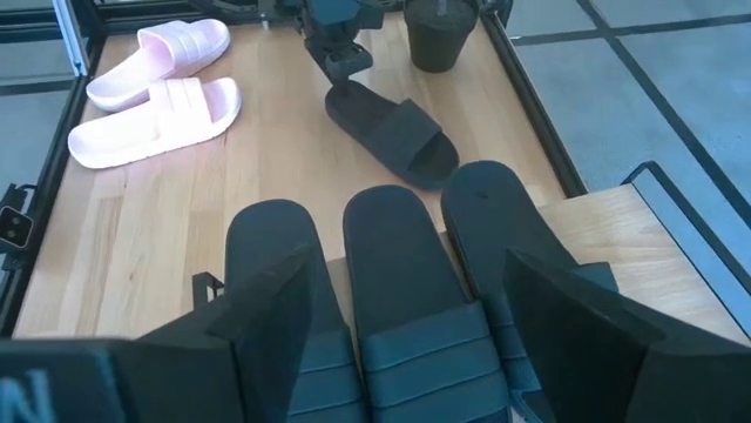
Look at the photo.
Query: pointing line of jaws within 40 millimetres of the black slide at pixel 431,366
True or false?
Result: false
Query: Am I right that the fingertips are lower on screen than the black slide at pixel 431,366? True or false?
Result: false
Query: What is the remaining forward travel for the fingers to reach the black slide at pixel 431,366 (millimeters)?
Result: 69 millimetres
